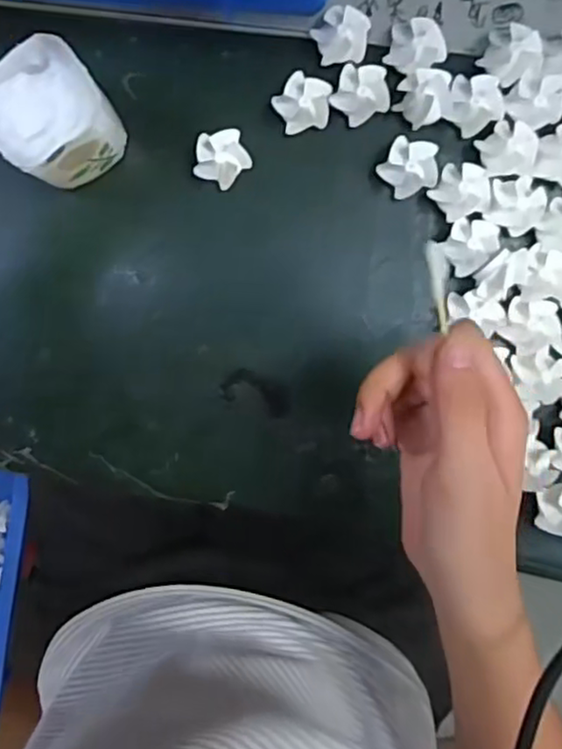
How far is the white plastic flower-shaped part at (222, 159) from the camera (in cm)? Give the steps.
Endpoints: (223, 129), (223, 191)
Physical span ≈ 3.8 cm
Span in the image = 191 − 129 = 62 px
Focal length ≈ 640 px
Depth = focal length × physical span ÷ span in the image = 640 × 3.8 ÷ 62 = 39.2 cm
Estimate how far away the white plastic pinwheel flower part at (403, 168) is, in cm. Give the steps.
Endpoints: (402, 135), (402, 199)
Physical span ≈ 3.9 cm
Span in the image = 199 − 135 = 64 px
Depth = focal length × physical span ÷ span in the image = 640 × 3.9 ÷ 64 = 39.0 cm
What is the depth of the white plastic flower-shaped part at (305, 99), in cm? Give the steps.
Endpoints: (298, 70), (298, 134)
Physical span ≈ 3.9 cm
Span in the image = 134 − 70 = 64 px
Depth = focal length × physical span ÷ span in the image = 640 × 3.9 ÷ 64 = 39.0 cm
